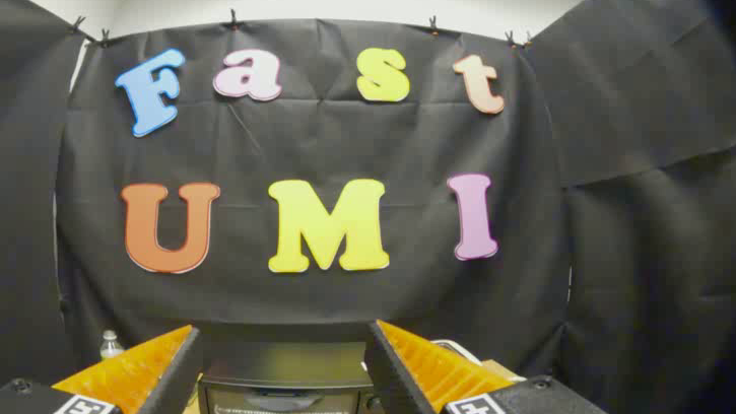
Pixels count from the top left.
Input: From the camera, how far is the spot at pixel x=16, y=152?
Output: approximately 18.8 in
Input: Please tell me the depth of the boxy dark toaster oven seen at x=291, y=404 as seen from the camera.
Output: approximately 17.0 in
Input: Please tell me the depth of the spot at pixel x=361, y=406 as seen from the camera.
Output: approximately 17.6 in
